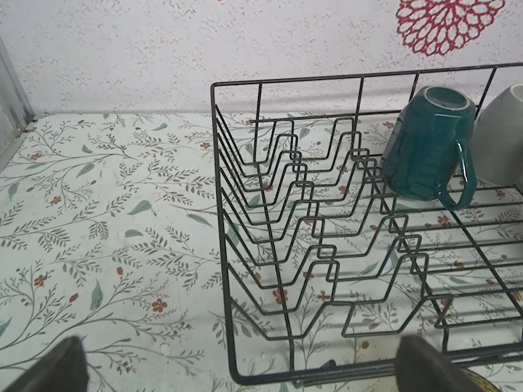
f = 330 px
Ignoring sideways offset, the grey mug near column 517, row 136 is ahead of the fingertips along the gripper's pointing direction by 29 centimetres.
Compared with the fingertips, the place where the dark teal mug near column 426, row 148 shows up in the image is higher.
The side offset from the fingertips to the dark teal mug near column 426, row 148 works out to 20 centimetres right.
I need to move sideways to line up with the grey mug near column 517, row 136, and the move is 31 centimetres right.
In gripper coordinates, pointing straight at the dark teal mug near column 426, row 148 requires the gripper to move down.
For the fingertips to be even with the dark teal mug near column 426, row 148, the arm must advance 27 centimetres.
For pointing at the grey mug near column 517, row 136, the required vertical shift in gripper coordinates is down.
